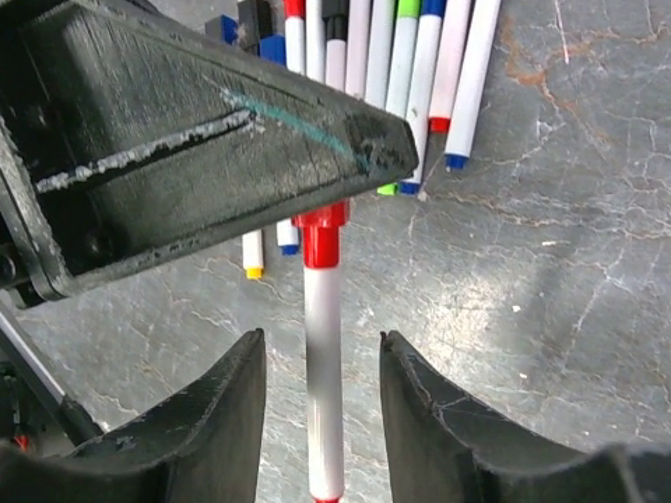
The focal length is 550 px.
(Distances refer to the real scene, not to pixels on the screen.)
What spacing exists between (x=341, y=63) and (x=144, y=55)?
14.3 centimetres

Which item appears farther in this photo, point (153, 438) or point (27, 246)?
point (27, 246)

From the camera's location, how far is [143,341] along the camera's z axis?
0.332m

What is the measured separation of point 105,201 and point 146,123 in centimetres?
2.1

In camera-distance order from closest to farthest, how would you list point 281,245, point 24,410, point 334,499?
1. point 334,499
2. point 281,245
3. point 24,410

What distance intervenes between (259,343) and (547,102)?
14.5cm

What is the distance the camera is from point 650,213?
0.612 feet

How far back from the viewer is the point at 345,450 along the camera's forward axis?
249 millimetres

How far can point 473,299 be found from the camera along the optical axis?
0.219 metres

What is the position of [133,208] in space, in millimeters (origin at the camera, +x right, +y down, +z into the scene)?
(-47, -10, 126)

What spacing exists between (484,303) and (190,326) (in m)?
0.171

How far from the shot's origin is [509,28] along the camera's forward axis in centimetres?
21.5

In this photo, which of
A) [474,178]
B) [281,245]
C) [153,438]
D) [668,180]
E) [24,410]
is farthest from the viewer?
[24,410]

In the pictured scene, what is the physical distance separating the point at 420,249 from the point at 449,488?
0.171 m

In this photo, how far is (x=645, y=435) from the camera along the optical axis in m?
0.184

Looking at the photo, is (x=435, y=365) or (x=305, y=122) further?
(x=435, y=365)

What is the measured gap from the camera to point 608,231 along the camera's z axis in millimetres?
193

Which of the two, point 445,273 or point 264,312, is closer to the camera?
point 445,273

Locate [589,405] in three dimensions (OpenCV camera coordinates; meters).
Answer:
(0.092, 0.056, 0.194)

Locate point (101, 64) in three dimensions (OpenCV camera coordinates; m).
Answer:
(-0.051, -0.040, 0.120)

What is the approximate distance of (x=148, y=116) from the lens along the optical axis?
0.121 metres

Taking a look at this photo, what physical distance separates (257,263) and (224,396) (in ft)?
0.592

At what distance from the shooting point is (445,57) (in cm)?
22.0
